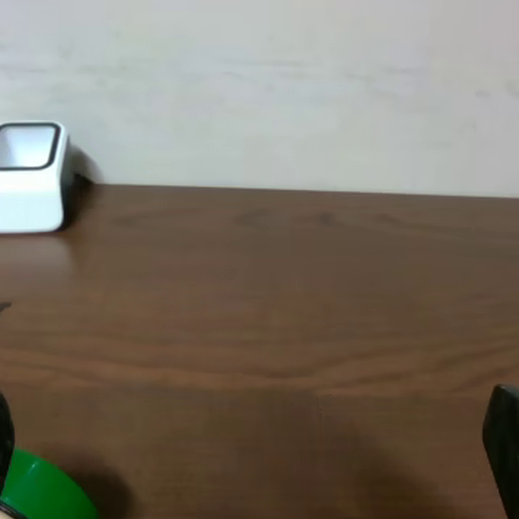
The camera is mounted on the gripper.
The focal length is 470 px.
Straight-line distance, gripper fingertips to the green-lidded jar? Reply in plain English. roughly 5 inches
